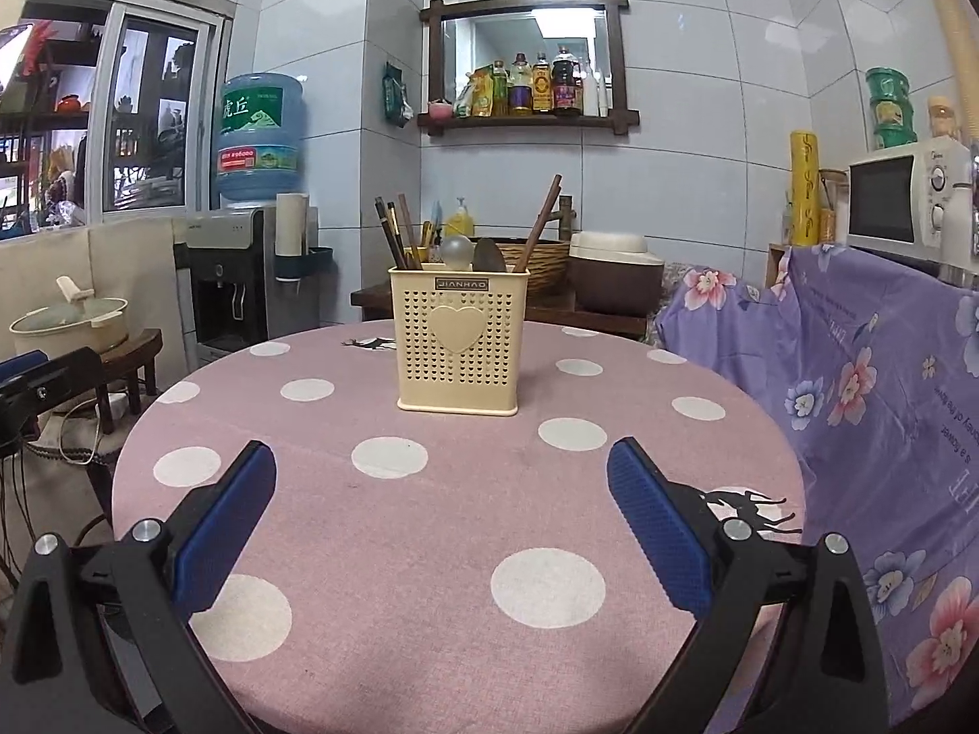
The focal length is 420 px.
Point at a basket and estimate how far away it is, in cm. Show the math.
Location: (457, 322)
Endpoints: (396, 335), (521, 344)
Apparent size = √((521 − 396)² + (344 − 335)²) = 125 px
Actual size ≈ 12.9 cm
Depth = focal length × actual size ÷ apparent size = 420 × 12.9 ÷ 125 = 43.3 cm
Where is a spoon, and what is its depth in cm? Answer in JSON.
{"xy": [457, 249], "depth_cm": 43.9}
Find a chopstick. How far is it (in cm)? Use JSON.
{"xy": [547, 206], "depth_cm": 43.7}
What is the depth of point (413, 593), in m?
0.21
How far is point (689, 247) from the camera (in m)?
1.19
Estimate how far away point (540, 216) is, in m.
0.44
